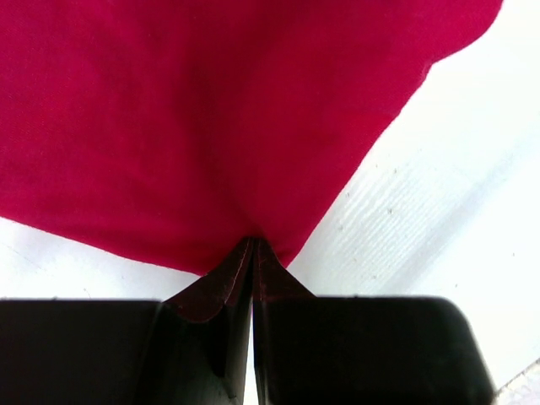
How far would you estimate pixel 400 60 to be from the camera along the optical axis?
0.122 m

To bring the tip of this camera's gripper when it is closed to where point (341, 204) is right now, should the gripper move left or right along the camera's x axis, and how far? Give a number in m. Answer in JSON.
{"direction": "right", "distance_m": 0.039}

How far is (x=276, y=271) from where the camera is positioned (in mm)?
101

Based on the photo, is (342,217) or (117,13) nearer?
(117,13)

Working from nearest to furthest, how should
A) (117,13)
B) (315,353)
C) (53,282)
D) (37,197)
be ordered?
1. (315,353)
2. (117,13)
3. (37,197)
4. (53,282)

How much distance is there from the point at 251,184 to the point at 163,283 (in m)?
0.065

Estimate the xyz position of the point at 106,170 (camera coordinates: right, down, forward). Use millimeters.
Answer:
(-61, -14, 124)

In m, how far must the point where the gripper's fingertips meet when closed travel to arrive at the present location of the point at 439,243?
0.097

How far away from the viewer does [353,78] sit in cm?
12.2

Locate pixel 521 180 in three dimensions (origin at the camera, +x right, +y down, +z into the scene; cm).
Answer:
(12.5, -1.3, 16.0)

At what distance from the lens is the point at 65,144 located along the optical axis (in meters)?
0.118

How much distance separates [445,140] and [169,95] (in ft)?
0.383

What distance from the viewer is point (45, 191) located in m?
0.124

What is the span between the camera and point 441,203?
0.159 m

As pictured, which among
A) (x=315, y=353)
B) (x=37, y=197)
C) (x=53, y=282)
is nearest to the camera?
(x=315, y=353)

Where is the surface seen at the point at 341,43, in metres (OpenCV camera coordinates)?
(0.027, -0.058, 0.116)

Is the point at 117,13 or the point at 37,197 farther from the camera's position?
the point at 37,197

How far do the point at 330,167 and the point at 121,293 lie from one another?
111mm

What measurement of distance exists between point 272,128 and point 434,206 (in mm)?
91

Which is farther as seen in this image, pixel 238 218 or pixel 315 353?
pixel 238 218

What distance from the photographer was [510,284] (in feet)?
0.639

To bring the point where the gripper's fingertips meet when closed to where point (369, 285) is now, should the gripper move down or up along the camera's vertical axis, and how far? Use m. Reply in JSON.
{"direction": "down", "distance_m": 0.025}

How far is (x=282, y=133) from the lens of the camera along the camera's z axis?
0.127 metres

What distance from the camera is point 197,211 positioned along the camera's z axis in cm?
13.5

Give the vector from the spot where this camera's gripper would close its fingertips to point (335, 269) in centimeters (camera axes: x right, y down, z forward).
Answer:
(4.0, 1.4, 1.7)
